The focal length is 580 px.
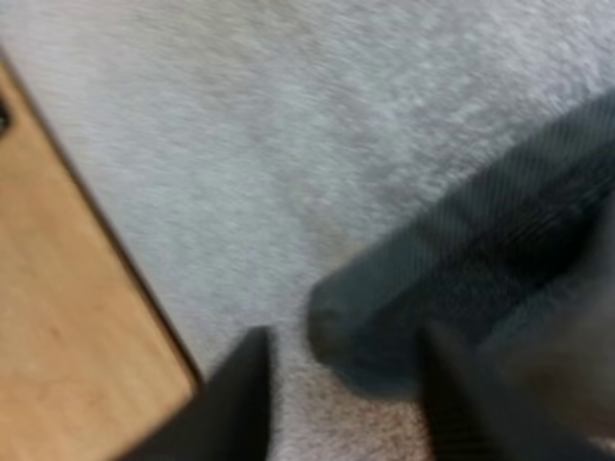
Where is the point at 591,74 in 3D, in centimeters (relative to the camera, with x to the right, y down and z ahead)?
(9.4, -5.6, 19.9)

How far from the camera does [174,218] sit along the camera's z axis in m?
0.229

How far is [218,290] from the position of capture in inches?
8.83

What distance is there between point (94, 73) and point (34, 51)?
2.9 centimetres

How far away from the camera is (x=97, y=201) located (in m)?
0.235

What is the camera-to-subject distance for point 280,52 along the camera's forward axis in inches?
8.71

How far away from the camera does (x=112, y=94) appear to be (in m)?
0.235

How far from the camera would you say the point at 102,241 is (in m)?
0.233

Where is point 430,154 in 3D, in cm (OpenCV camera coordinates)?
(4.1, -3.1, 21.0)

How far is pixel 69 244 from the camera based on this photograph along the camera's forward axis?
23.6 centimetres

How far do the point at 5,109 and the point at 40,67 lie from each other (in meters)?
0.023

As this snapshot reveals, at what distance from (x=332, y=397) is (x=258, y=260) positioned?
2.26 inches

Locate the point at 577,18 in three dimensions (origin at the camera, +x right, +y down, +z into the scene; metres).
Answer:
(0.089, -0.075, 0.200)

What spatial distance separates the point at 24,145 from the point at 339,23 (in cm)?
13.7

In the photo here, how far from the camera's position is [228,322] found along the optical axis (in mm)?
223

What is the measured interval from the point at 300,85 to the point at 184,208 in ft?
0.213

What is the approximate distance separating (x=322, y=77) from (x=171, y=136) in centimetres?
6.3

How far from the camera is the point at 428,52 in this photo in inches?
8.28
